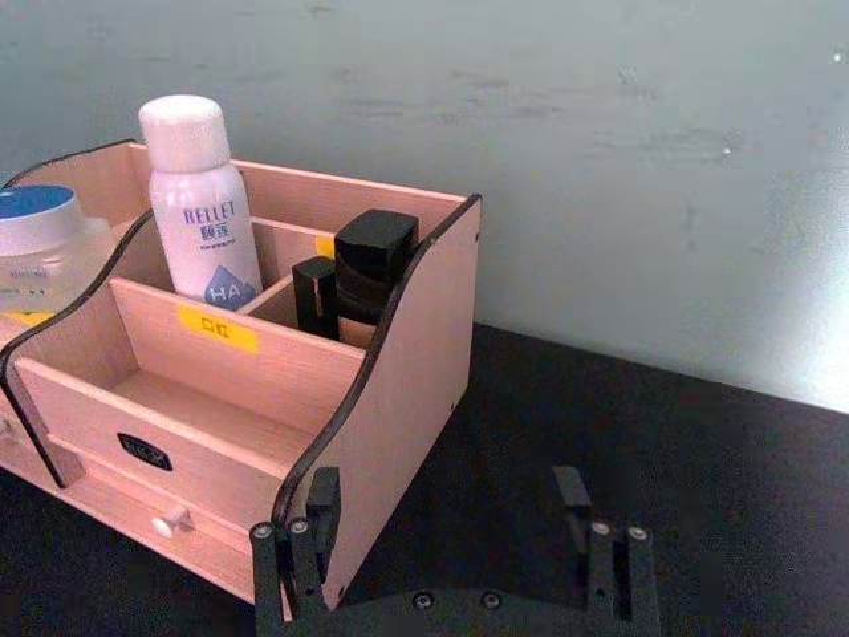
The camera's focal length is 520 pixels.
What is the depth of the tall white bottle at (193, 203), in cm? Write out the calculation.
True size: about 4.2 cm
Edges: (154, 211), (245, 193)
Apparent size = sqrt((245 - 154)^2 + (211 - 193)^2) = 93 px
Distance = focal length * true size / apparent size = 520 * 4.2 / 93 = 23.5 cm
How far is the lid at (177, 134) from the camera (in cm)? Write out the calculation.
True size: about 3.3 cm
Edges: (146, 141), (223, 125)
Apparent size = sqrt((223 - 146)^2 + (141 - 125)^2) = 79 px
Distance = focal length * true size / apparent size = 520 * 3.3 / 79 = 21.7 cm
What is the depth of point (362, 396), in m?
0.206
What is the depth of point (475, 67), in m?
0.343
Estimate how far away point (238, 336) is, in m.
0.247
